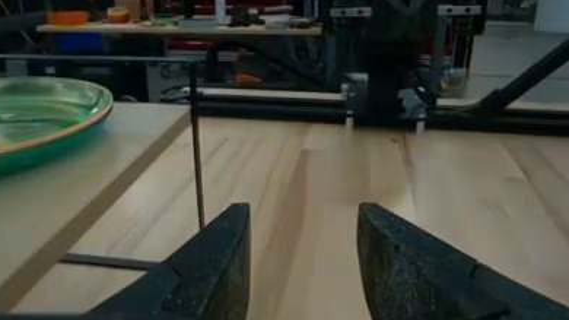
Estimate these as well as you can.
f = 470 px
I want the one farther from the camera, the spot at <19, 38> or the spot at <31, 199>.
The spot at <19, 38>.
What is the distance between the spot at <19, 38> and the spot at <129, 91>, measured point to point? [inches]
About 47.7 inches.
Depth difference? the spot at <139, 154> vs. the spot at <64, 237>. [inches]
About 2.7 inches.
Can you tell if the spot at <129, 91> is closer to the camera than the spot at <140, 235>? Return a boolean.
False
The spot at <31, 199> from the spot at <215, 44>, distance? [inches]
About 110.1 inches.
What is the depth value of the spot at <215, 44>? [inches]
About 113.5 inches.
